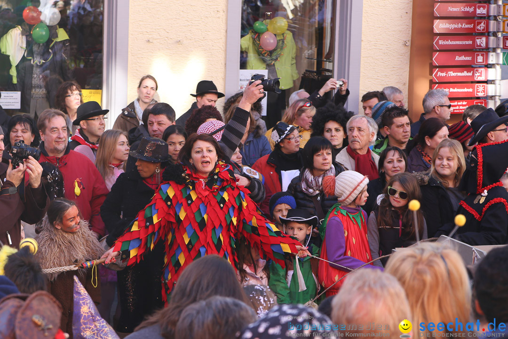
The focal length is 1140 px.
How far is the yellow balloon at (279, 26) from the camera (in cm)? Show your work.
Edge pixels: (267, 25), (287, 25)
Actual span ≈ 26.2 cm
Span in the image = 287 - 267 = 20 px
Distance = focal length * actual span / span in the image = 1140 * 26.2 / 20 = 1493.4 cm
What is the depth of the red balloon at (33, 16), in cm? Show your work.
Edge pixels: (22, 14), (41, 14)
Actual span ≈ 22.5 cm
Span in the image = 41 - 22 = 19 px
Distance = focal length * actual span / span in the image = 1140 * 22.5 / 19 = 1350.0 cm
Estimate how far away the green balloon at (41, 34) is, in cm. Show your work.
Edge pixels: (40, 22), (40, 43)
Actual span ≈ 26.0 cm
Span in the image = 43 - 22 = 21 px
Distance = focal length * actual span / span in the image = 1140 * 26.0 / 21 = 1411.4 cm
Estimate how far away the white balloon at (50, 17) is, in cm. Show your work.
Edge pixels: (40, 17), (60, 17)
Actual span ≈ 24.1 cm
Span in the image = 60 - 40 = 20 px
Distance = focal length * actual span / span in the image = 1140 * 24.1 / 20 = 1373.7 cm
